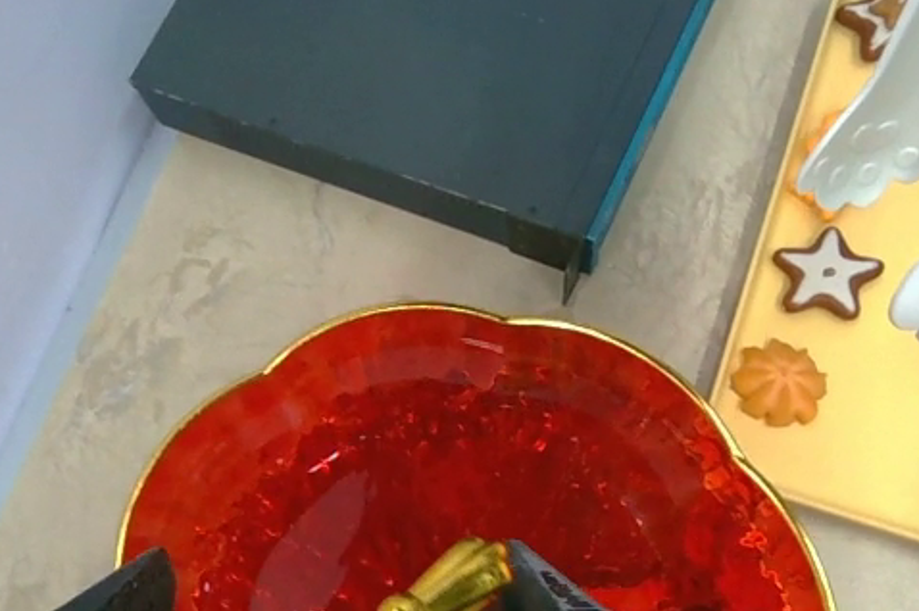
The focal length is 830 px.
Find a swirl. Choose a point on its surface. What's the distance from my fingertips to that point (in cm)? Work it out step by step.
Where the fingertips would meet: at (336, 563), depth ≈ 14.8 cm
Swirl: at (779, 381), depth ≈ 40.1 cm
Ahead = object depth − fingertip depth = 40.1 − 14.8 = 25.3 cm
Right of the fingertips ≈ 20.3 cm
Down from the fingertips ≈ -4.5 cm
Straight-line distance = √(ahead² + right² + down²) = √(25.3² + 20.3² + (-4.5)²) = 32.7 cm
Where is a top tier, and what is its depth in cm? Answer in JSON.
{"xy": [631, 471], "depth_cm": 18.5}
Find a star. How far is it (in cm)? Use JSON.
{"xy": [831, 271], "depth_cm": 41.0}
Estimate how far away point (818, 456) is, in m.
0.397
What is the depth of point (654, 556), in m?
0.183
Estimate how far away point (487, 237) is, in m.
0.453
